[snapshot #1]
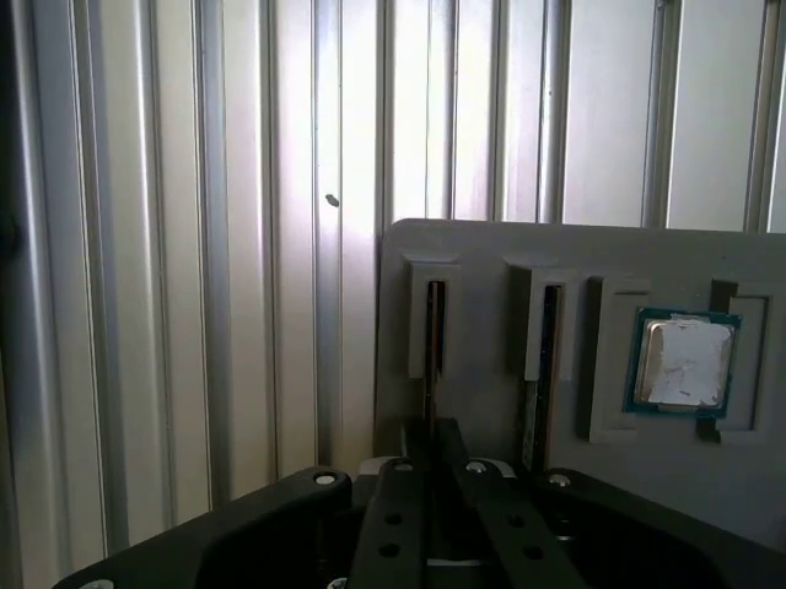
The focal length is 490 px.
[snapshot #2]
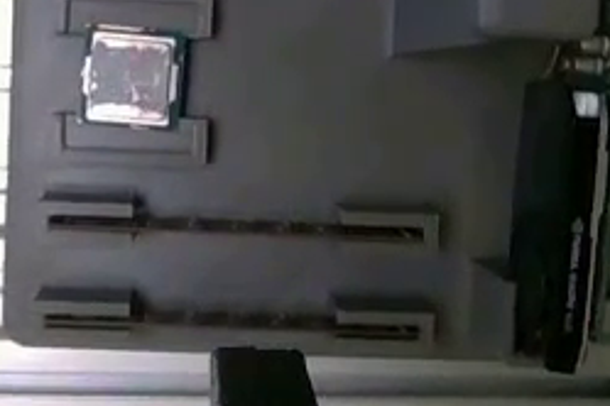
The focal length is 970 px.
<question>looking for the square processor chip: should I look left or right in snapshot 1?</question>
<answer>right</answer>
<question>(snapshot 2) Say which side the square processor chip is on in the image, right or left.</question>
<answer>left</answer>
